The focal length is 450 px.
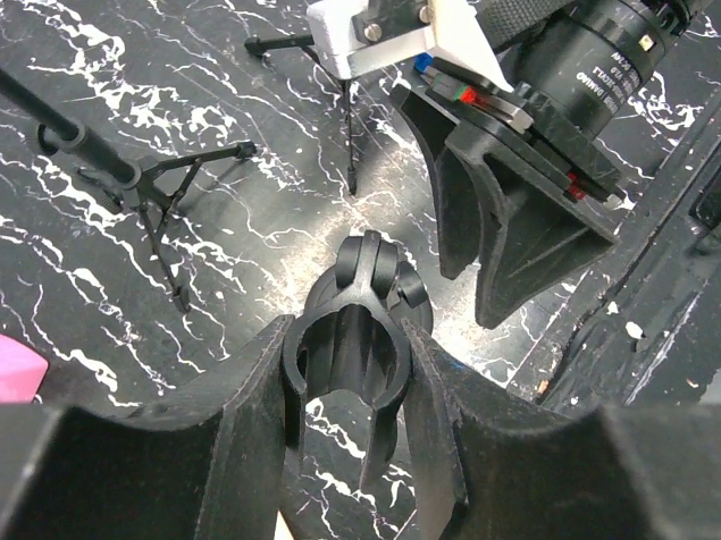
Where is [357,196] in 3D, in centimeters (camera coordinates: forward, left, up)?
(42.4, 0.3, 6.9)

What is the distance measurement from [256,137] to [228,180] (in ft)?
0.163

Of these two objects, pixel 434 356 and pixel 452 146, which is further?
pixel 452 146

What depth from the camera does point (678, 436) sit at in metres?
0.033

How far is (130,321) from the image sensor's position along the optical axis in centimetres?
39.5

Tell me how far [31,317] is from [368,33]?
1.315ft

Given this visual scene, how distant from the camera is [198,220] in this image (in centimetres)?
41.1

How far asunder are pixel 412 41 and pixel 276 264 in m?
0.278

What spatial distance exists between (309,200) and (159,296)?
0.536ft

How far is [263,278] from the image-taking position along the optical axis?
40.8cm

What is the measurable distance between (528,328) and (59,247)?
1.447 ft

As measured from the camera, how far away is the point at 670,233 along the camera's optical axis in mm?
443

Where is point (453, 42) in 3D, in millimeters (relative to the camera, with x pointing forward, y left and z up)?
(167, -35, 85)

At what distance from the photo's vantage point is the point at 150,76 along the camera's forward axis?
426mm

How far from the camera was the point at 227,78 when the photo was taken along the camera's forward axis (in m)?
0.431

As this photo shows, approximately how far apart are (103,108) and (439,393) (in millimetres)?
461

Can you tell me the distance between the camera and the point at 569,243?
0.217m

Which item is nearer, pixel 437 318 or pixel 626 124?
pixel 437 318

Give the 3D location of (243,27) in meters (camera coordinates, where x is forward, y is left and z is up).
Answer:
(0.439, 0.117, 0.241)

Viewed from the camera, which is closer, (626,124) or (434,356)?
(434,356)

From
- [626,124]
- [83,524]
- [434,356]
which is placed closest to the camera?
[83,524]

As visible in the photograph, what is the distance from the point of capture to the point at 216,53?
1.423 feet

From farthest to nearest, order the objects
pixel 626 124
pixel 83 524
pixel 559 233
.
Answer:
pixel 626 124 → pixel 559 233 → pixel 83 524
